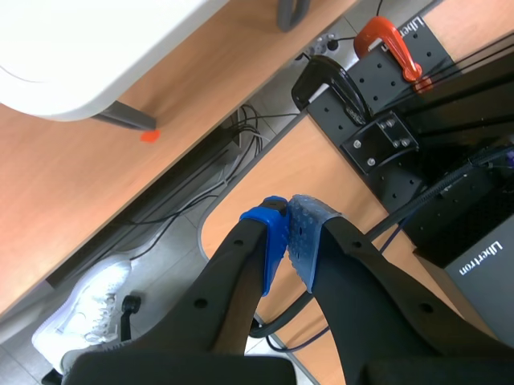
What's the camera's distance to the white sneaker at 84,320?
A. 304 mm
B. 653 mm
B.
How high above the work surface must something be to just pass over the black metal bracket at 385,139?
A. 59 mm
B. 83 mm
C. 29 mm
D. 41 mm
A.
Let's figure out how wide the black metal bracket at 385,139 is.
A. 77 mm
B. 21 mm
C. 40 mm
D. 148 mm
A.
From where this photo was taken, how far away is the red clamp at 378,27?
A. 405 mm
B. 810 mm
A.
